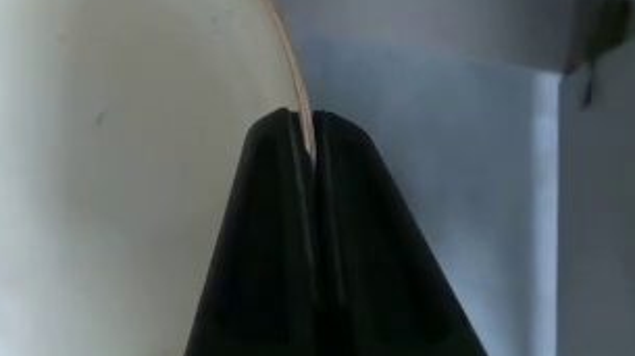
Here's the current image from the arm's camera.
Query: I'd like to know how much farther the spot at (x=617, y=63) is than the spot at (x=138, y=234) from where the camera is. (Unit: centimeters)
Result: 39.6 cm.
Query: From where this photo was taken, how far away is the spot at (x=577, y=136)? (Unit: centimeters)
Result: 66.0 cm.
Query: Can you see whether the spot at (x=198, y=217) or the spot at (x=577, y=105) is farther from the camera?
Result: The spot at (x=577, y=105).
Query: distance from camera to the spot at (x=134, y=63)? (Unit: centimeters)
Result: 16.1 cm.
